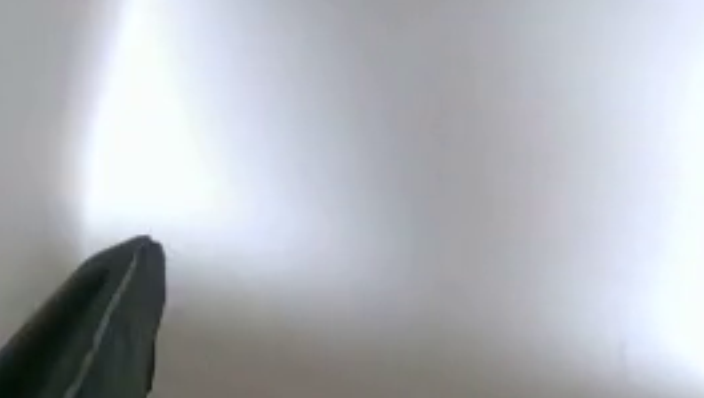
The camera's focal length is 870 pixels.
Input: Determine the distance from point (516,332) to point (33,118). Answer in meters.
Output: 0.190 m.
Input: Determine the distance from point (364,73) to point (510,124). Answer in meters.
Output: 0.058 m.
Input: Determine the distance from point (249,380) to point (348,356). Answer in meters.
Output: 0.041 m.
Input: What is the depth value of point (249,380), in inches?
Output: 13.8 in.
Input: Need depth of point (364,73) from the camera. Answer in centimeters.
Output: 33.5 cm.
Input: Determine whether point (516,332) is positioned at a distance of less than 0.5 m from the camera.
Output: Yes.
